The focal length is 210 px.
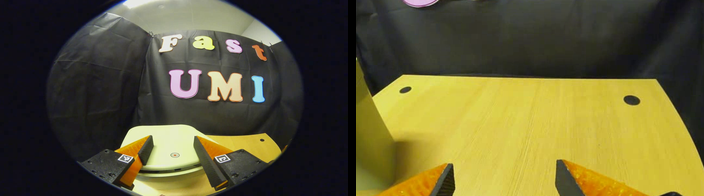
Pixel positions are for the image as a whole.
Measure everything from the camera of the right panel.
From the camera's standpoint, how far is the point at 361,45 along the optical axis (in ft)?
2.954

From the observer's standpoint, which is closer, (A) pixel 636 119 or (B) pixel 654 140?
(B) pixel 654 140

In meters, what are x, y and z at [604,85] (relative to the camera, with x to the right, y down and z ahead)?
(0.248, -0.045, 0.677)

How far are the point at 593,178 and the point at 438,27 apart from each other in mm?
888

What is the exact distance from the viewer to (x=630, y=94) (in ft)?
2.031

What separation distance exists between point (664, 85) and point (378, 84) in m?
1.456

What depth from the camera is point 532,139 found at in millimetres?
483

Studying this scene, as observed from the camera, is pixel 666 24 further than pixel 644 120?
Yes

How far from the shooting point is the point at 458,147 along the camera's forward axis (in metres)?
0.462

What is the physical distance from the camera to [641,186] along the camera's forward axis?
34.1 cm

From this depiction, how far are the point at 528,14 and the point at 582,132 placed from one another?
0.508m

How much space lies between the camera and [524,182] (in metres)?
0.380

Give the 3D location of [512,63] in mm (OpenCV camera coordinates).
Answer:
(-66, -156, 834)

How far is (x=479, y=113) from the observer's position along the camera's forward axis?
1.902 ft

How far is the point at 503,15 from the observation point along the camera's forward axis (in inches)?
29.13

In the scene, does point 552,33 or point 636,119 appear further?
point 552,33

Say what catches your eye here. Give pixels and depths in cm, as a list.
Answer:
- wooden table (529,135): 49.5 cm

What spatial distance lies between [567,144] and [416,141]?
36.3 cm
